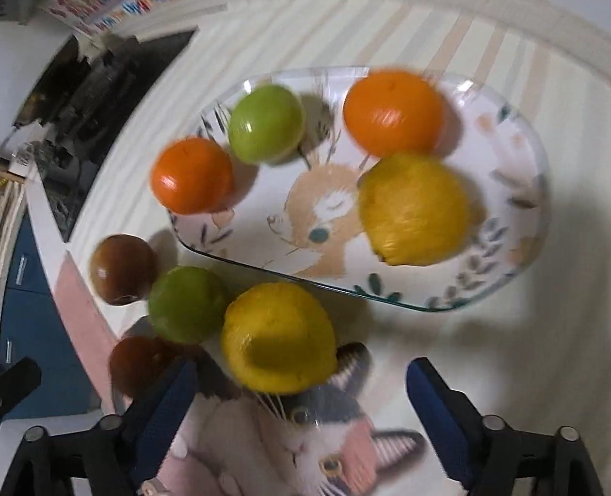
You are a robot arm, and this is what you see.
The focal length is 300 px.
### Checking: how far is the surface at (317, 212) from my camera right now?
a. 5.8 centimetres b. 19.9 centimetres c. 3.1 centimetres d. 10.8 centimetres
b

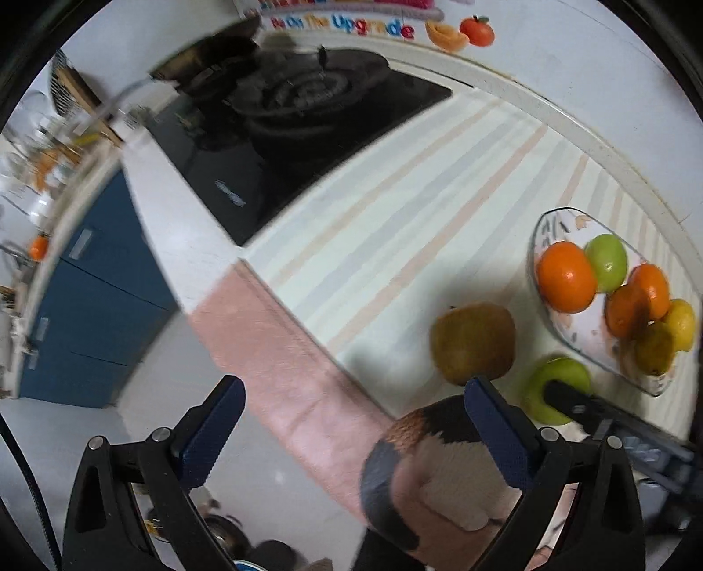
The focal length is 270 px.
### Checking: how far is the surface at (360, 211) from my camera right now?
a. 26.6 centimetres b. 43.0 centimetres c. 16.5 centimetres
a

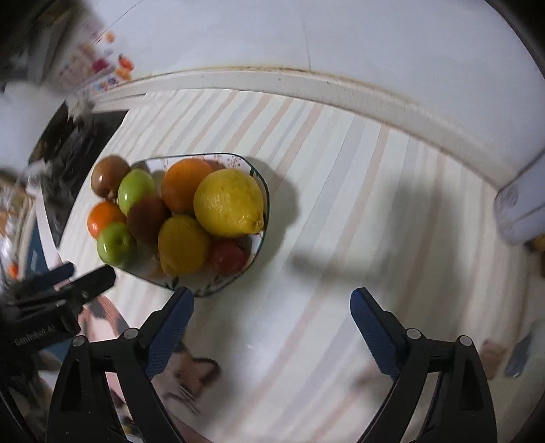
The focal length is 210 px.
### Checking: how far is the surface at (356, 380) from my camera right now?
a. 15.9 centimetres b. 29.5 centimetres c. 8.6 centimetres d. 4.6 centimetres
a

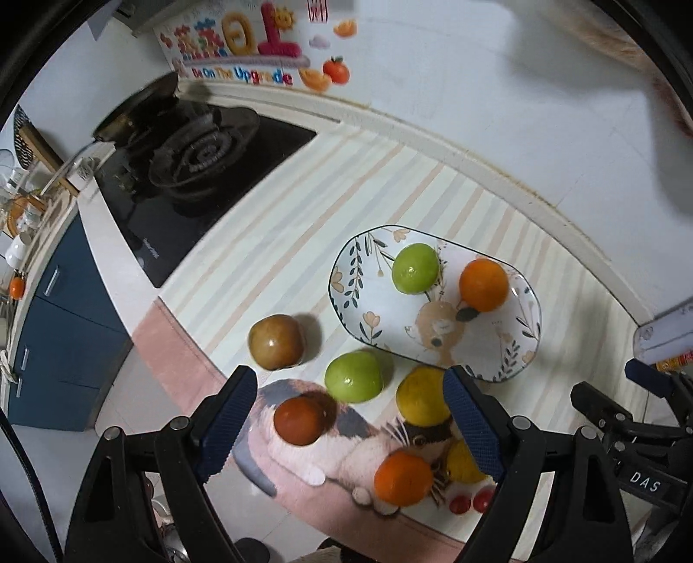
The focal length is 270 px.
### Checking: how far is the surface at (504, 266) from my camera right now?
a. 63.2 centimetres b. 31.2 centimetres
b

